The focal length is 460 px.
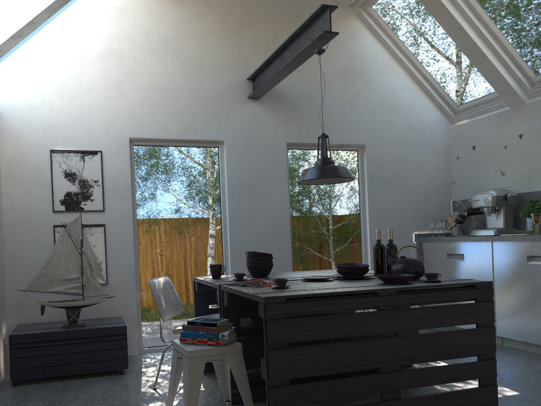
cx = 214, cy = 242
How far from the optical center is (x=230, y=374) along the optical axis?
10.3 feet

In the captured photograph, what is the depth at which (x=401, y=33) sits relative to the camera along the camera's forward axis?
516 centimetres

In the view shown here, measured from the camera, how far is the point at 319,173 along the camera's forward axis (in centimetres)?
336

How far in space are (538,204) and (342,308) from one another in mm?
3074

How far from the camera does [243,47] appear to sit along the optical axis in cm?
485

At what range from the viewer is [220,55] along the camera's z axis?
4.78 meters

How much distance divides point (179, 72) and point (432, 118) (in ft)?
10.1

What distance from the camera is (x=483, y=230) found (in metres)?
4.68

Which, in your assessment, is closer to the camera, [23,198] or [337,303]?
[337,303]

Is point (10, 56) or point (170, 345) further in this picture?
point (10, 56)

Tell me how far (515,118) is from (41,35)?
4.75 m

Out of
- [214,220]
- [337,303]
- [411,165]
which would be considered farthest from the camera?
[411,165]

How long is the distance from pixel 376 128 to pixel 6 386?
4.59 metres

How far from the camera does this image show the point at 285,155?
4.97 m

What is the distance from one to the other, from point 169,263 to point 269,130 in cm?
176

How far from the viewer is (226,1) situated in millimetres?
4804

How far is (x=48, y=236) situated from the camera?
4307mm

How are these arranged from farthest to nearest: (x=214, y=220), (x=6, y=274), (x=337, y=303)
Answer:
(x=214, y=220) > (x=6, y=274) > (x=337, y=303)

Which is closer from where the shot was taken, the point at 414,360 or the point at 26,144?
the point at 414,360

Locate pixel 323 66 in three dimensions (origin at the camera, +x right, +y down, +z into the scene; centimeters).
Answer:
(123, -195, 511)

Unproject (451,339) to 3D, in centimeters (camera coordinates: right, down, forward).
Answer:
(140, 57, 272)

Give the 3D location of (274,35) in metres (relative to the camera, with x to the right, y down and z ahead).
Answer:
(0.68, -2.22, 4.95)

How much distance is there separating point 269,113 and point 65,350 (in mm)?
3122
